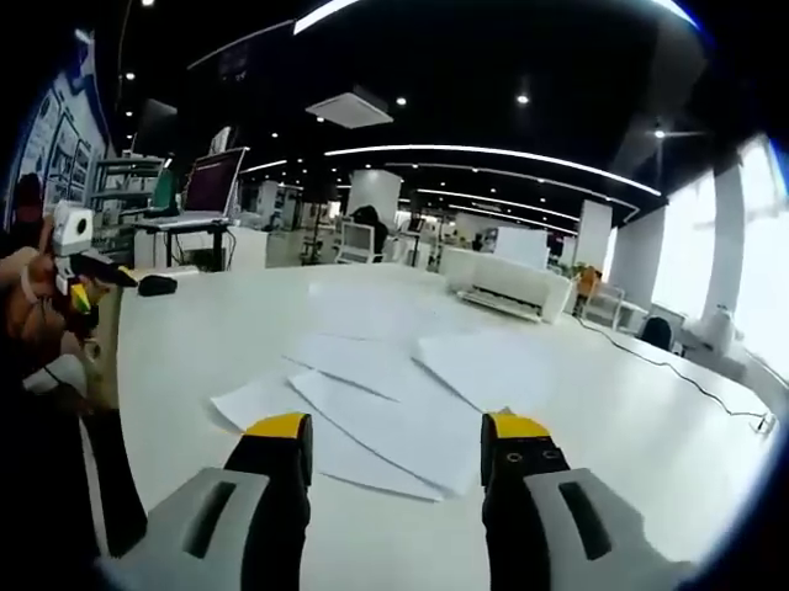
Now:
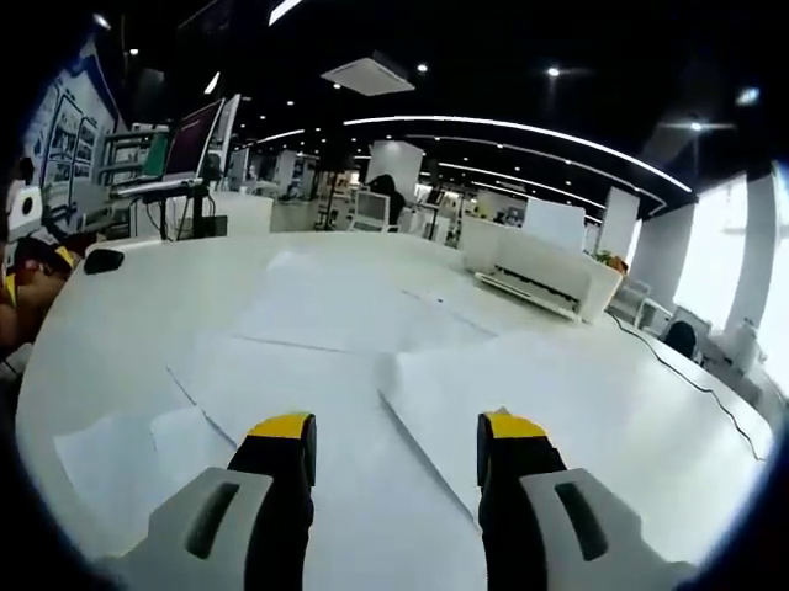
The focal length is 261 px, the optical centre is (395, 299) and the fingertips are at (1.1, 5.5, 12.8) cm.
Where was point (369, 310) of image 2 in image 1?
[375, 328]
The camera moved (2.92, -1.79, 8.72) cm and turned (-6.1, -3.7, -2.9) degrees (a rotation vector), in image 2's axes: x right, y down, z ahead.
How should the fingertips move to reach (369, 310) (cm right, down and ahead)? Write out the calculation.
Same point in image 1: (375, 328)
Lens distortion: small
With the camera's turn undone = (375, 328) rotated by (6.1, 3.7, 2.9) degrees = (391, 299)
Disparity in x = 391 − 369 = 22 px
Pixels from centre = 391 − 395 = -4 px
Depth = (focal length × move right − pixels from centre × move ahead) / disparity = (261 × 2.92 − (-4) × 8.72) / 22 = (762.12 − (-34.88)) / 22 = 797 / 22 = 36.2 cm
Right of the camera = (x − centre x) × depth / focal length = (369 − 395) × 36.2 / 261 = -3.6 cm
Down from the camera = (y − centre y) × depth / focal length = (310 − 299) × 36.2 / 261 = 1.5 cm
Offset = (right, down, depth) − fingertips = (-3.6, 1.5, 36.2) − (1.1, 5.5, 12.8) = (-4.7, -4.0, 23.4) cm
Would the fingertips close on that exact spot? no
